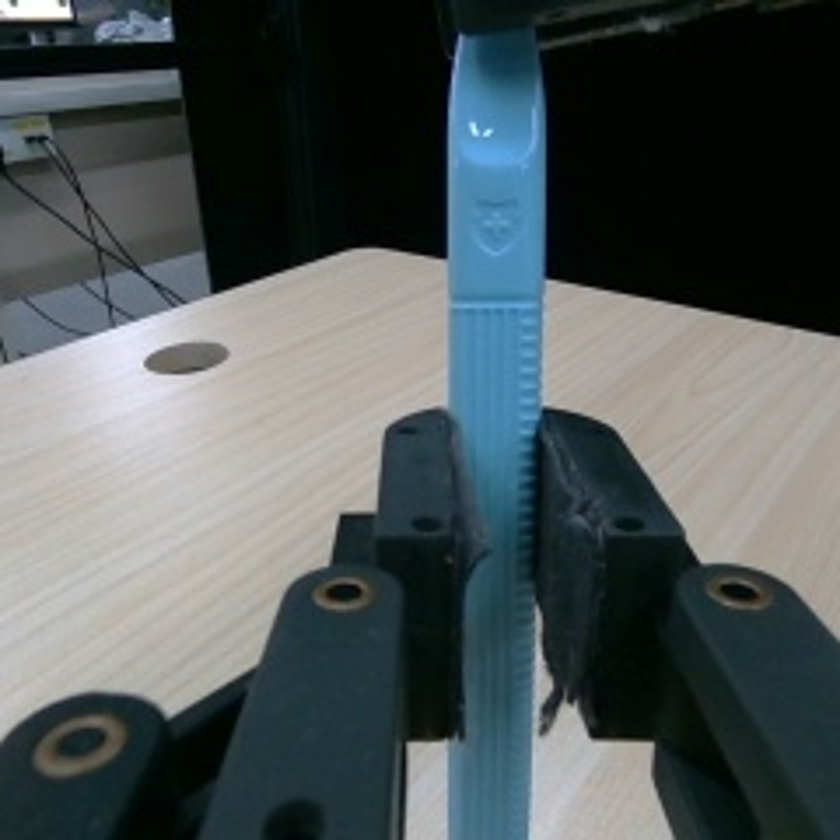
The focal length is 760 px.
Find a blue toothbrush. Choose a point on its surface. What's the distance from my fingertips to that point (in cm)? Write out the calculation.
Where the fingertips would meet: at (499, 471), depth ≈ 11.4 cm
Blue toothbrush: at (498, 404), depth ≈ 9.0 cm
Forward = object depth - fingertip depth = 9.0 - 11.4 = -2.4 cm
Right of the fingertips ≈ -0.2 cm
Down from the fingertips ≈ -0.9 cm
Straight-line distance = √(forward² + right² + down²) = √((-2.4)² + (-0.2)² + (-0.9)²) = 2.6 cm
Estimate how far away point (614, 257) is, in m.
1.121
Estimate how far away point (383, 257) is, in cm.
64.5
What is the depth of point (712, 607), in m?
0.066
